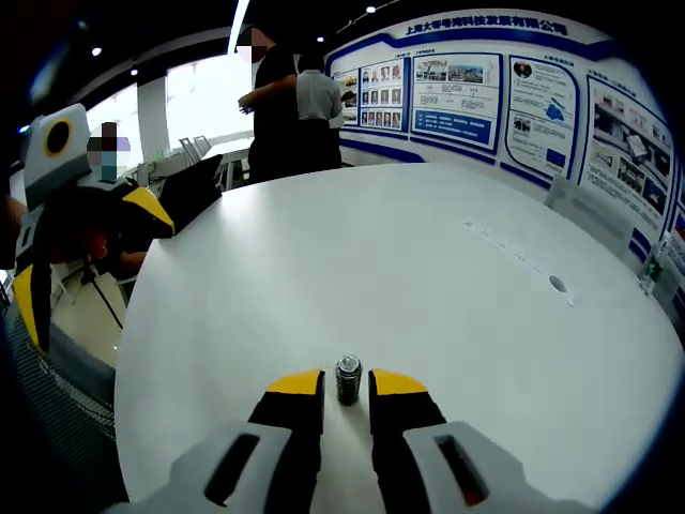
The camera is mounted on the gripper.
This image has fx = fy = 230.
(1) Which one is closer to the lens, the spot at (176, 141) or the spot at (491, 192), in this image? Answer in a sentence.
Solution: It looks like the spot at (491, 192) is nearer.
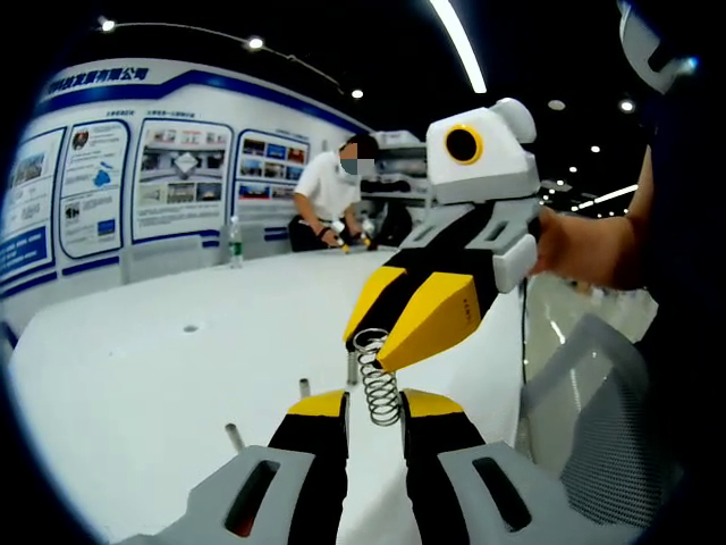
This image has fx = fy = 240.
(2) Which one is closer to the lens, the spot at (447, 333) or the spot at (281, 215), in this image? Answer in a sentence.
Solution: It looks like the spot at (447, 333) is nearer.
